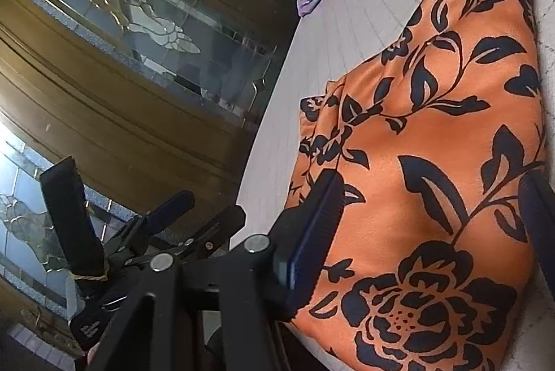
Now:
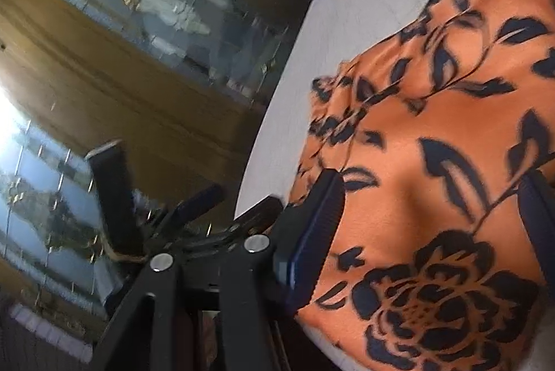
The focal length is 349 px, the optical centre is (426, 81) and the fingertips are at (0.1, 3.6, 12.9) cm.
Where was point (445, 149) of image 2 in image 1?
[425, 165]
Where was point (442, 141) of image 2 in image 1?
[422, 158]
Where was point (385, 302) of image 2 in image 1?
[373, 309]
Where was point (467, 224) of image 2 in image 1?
[446, 235]
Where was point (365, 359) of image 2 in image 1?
[356, 363]
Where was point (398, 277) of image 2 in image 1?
[384, 286]
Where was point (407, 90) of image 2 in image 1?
[389, 109]
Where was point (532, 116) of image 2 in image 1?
[505, 132]
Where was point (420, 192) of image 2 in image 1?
[402, 206]
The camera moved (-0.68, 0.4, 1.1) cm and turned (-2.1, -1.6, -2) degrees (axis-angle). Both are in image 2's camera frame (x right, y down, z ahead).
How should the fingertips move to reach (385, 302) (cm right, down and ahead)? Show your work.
In image 1: (373, 309)
Lens distortion: too large to triangulate
Depth ~ 12.7 cm
Right of the camera ~ -1.7 cm
Down from the camera ~ 9.5 cm
Offset = (right, down, depth) - fingertips = (-1.7, 9.5, 12.7) - (0.1, 3.6, 12.9) = (-1.8, 5.9, -0.2) cm
Between the fingers? no
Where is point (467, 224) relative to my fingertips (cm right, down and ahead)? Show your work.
In image 1: (446, 235)
Lens distortion: too large to triangulate
Depth ~ 14.3 cm
Right of the camera ~ 1.8 cm
Down from the camera ~ 6.3 cm
Offset = (right, down, depth) - fingertips = (1.8, 6.3, 14.3) - (0.1, 3.6, 12.9) = (1.7, 2.7, 1.4) cm
Between the fingers? no
